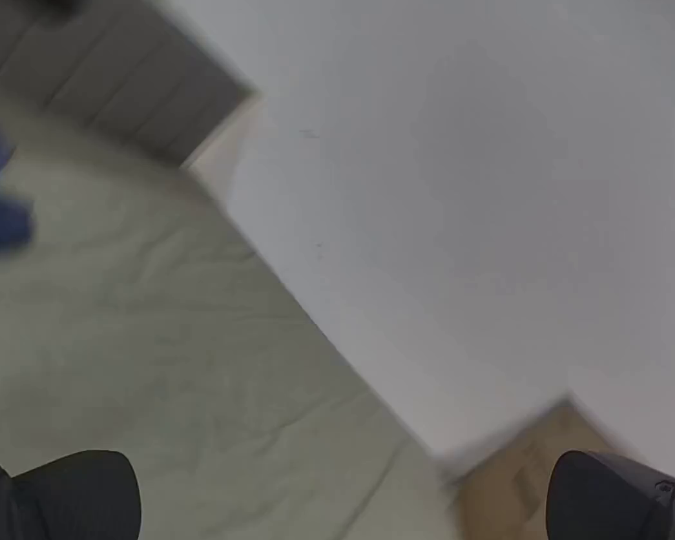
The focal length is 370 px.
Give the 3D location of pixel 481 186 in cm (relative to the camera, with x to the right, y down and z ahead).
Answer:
(45.1, -26.5, 107.9)

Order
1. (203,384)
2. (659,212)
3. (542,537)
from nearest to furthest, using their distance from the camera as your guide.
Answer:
(203,384) → (542,537) → (659,212)

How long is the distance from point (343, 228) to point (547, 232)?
0.658m

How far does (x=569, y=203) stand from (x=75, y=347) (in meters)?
1.285

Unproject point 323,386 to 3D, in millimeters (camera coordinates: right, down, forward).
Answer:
(-33, 281, 857)

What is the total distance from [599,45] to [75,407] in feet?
5.614

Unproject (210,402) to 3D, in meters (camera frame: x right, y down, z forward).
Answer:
(-0.196, 0.202, 0.519)

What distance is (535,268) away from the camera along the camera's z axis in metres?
1.047

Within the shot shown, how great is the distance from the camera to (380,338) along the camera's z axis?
1158 millimetres

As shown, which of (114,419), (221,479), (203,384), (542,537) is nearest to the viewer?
(114,419)

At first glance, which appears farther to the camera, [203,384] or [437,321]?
[437,321]

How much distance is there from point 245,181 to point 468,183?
754mm

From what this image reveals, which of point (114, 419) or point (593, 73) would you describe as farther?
point (593, 73)

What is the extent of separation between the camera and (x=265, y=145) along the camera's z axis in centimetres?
123.0

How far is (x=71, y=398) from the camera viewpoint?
1.080 ft

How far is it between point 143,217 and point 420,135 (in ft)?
2.793

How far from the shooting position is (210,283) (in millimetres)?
810

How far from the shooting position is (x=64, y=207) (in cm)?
54.5

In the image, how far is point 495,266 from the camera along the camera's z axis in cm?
107.5

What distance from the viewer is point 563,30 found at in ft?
3.229

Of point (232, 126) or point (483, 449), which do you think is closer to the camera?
point (483, 449)

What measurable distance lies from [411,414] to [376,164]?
82.7cm

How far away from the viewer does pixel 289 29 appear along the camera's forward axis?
1209 mm
